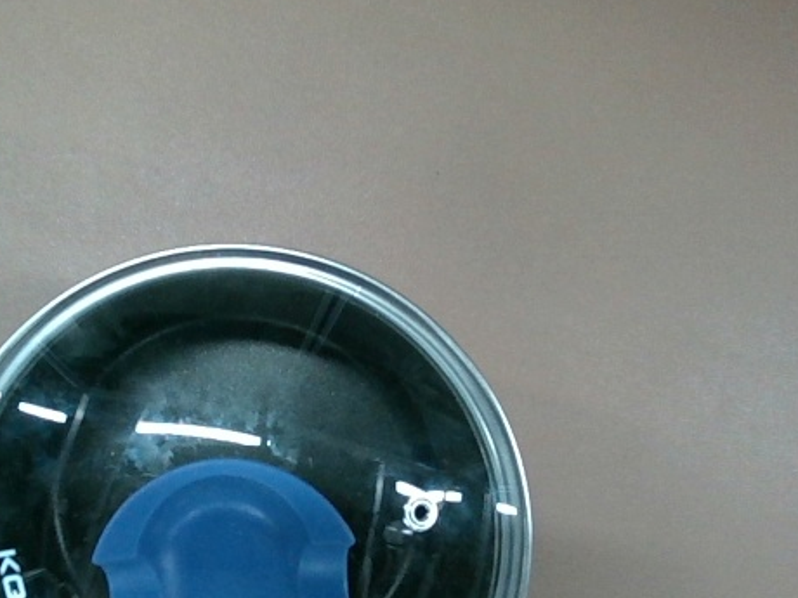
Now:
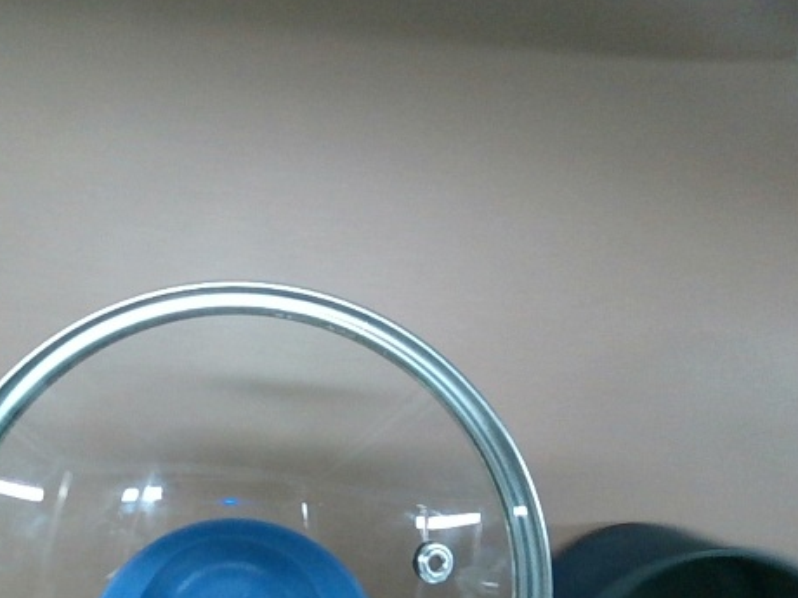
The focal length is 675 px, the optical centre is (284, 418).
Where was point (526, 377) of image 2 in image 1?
[147, 60]
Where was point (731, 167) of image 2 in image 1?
out of view
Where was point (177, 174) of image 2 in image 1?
out of view
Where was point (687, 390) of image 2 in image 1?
[384, 117]
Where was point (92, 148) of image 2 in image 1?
out of view
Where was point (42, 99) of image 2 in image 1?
out of view
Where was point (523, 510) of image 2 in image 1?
moved
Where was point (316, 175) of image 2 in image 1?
out of view
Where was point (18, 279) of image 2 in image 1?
out of view
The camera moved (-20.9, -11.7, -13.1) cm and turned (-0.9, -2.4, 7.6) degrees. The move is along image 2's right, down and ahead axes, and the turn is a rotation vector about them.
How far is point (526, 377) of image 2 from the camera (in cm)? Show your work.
Match in image 1: (147, 60)
Lens distortion: small
Without the rotation = (147, 60) rotated by (0.9, 2.4, -7.6) degrees = (128, 69)
Parallax in x = 128 - 526 = -398 px
Pixels from centre = 128 - 284 = -156 px
Depth = (focal length · move right - pixels from centre · move ahead) / parallax = (675 · (-20.9) - (-156) · (-13.1)) / (-398) = (-14107.5 - 2043.6) / (-398) = -16151.1 / (-398) = 40.6 cm
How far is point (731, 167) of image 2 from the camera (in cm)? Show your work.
Match in image 1: out of view, so can't triangulate
Estimated depth ≈ 39.9 cm
